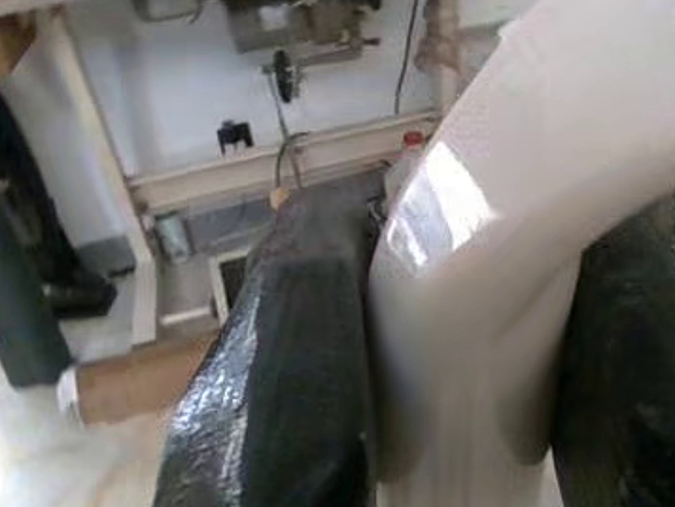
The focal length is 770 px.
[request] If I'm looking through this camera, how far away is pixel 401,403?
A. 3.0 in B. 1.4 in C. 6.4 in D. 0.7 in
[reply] A
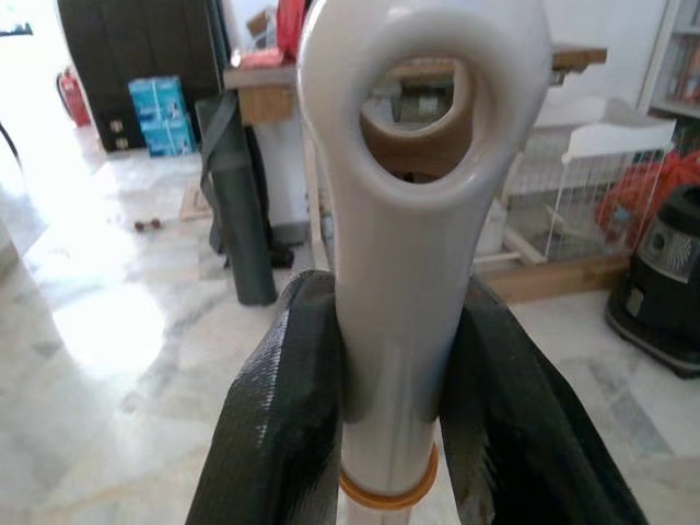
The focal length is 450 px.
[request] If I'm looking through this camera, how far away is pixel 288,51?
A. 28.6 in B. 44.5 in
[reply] B
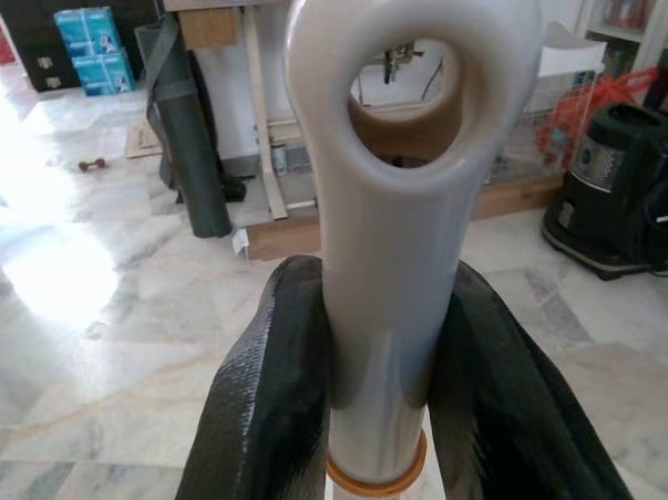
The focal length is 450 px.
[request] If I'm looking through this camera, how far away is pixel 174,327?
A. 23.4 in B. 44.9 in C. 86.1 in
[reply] B
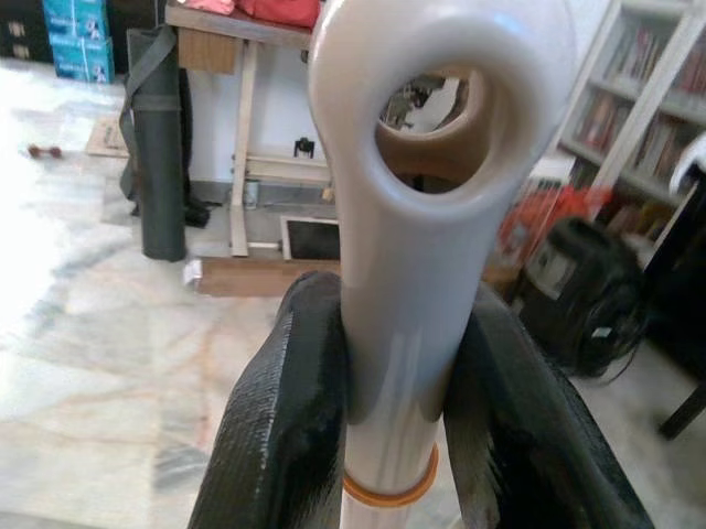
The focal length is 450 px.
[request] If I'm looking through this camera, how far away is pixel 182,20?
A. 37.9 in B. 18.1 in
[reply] A
